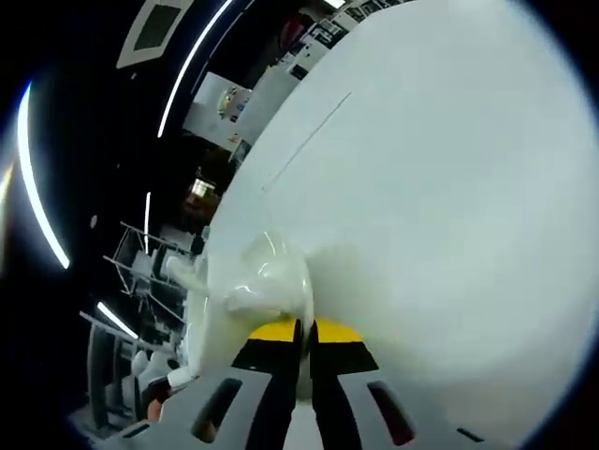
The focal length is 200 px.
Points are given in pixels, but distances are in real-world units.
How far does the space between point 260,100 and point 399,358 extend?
111.9 cm

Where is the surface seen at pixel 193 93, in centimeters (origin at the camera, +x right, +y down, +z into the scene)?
(-286.9, -345.2, 365.6)

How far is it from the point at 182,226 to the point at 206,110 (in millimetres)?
3309

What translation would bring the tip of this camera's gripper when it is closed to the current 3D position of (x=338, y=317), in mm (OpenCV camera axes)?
(16, 17, 17)

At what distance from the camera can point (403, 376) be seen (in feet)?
0.268

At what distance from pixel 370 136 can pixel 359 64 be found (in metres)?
0.256

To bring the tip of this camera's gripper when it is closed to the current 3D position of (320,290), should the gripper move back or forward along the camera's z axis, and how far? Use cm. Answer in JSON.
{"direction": "forward", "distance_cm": 4.6}

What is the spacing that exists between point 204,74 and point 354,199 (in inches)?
220.82

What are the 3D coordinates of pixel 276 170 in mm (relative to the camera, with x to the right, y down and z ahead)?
(-60, -124, 420)

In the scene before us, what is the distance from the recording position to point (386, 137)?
172 mm

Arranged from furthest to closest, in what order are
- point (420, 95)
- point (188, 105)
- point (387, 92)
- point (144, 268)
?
point (188, 105)
point (144, 268)
point (387, 92)
point (420, 95)

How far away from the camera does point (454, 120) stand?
10.8 cm

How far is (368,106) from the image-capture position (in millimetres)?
217

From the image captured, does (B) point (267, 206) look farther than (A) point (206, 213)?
No

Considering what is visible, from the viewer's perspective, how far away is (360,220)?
0.165 meters

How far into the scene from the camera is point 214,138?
4.754 meters

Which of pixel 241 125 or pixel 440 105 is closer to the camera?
pixel 440 105

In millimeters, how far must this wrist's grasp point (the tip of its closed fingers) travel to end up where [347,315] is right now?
28

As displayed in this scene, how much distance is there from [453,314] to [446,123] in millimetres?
142

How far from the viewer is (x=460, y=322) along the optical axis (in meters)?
0.071

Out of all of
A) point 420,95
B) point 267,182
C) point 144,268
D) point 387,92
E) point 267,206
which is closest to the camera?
point 420,95

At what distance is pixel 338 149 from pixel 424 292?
7.83 inches

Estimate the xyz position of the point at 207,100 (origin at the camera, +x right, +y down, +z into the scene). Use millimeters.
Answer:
(-1957, -2545, 3057)

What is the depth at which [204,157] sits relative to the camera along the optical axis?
15.946 ft

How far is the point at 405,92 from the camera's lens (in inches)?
6.46

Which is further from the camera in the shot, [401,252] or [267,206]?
[267,206]

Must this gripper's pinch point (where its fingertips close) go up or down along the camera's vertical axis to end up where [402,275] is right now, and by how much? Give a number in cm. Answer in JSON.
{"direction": "up", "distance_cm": 2.4}
